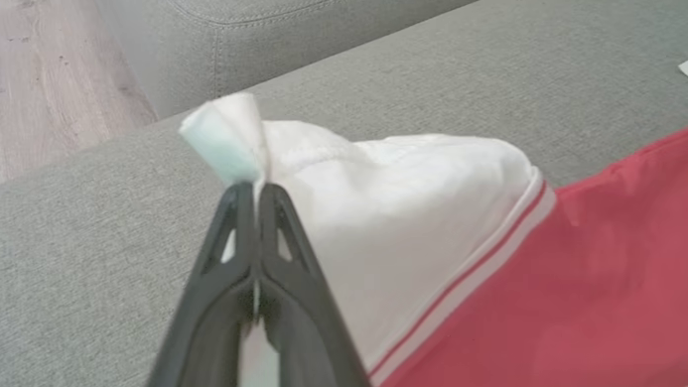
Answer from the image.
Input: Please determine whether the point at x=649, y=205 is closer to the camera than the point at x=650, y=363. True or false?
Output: False.
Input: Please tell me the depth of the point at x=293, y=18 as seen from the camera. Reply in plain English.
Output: The camera is separated from the point at x=293, y=18 by 465 mm.
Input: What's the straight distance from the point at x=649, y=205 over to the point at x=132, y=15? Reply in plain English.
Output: Taking depth into account, the point at x=649, y=205 and the point at x=132, y=15 are 565 mm apart.
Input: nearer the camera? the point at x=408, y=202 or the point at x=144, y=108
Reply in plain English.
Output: Of the point at x=408, y=202 and the point at x=144, y=108, the shallower in depth is the point at x=408, y=202.
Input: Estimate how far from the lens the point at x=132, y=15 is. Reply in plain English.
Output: The point at x=132, y=15 appears at a camera distance of 567 mm.
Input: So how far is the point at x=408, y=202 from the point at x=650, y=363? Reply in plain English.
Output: Between the point at x=408, y=202 and the point at x=650, y=363, the distance is 123 mm.
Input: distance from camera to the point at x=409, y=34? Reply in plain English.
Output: The camera sees the point at x=409, y=34 at a depth of 394 mm.
